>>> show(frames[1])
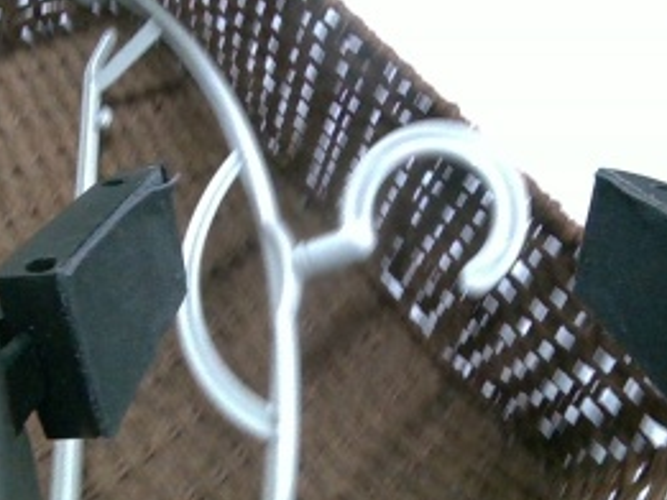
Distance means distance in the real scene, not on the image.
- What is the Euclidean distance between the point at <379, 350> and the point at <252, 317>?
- 6.4cm
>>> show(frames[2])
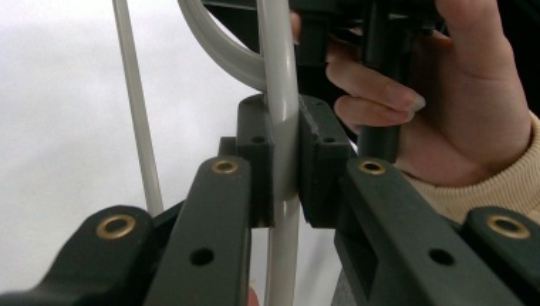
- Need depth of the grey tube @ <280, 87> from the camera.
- 10.1cm
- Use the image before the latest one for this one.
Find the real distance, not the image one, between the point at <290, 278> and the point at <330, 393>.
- 6.0cm
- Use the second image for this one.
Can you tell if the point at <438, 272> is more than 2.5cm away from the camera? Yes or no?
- yes
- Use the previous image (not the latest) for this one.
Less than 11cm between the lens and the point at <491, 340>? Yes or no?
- no
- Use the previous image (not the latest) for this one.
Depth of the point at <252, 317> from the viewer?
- 26.4cm
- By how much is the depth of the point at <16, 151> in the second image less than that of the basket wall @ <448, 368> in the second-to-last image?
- 7.7cm
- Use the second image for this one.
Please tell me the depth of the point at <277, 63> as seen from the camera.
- 10.1cm
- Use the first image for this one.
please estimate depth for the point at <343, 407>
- 25.2cm
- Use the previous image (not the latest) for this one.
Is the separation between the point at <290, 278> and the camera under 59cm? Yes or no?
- yes
